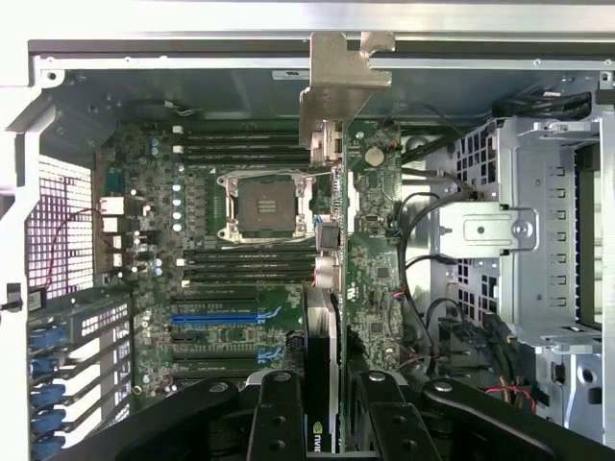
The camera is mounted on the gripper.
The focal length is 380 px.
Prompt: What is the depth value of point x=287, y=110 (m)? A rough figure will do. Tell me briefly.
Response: From the viewpoint of this photo, point x=287, y=110 is 0.37 m away.

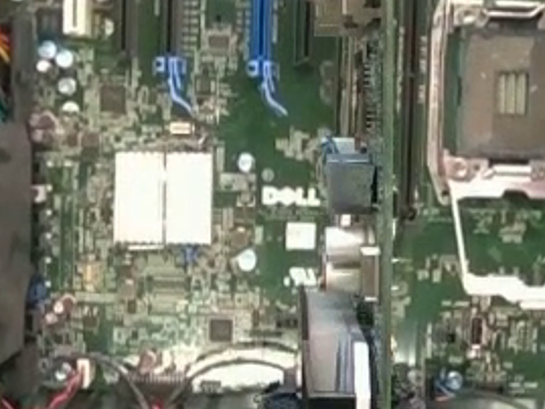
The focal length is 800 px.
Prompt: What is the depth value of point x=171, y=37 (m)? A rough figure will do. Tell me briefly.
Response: From the viewpoint of this photo, point x=171, y=37 is 0.36 m away.

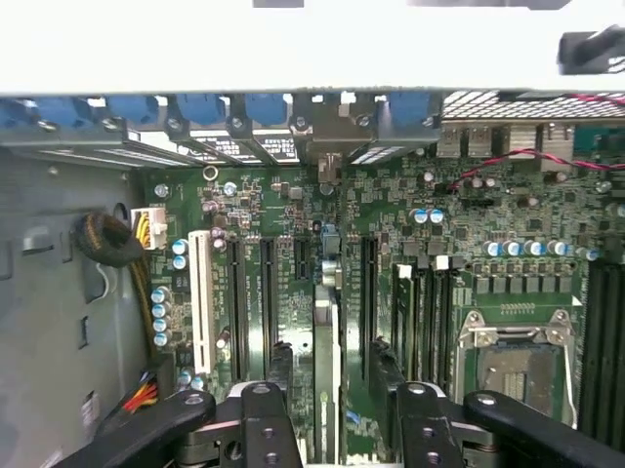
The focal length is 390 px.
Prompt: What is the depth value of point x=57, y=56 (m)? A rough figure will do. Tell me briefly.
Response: From the viewpoint of this photo, point x=57, y=56 is 0.08 m away.

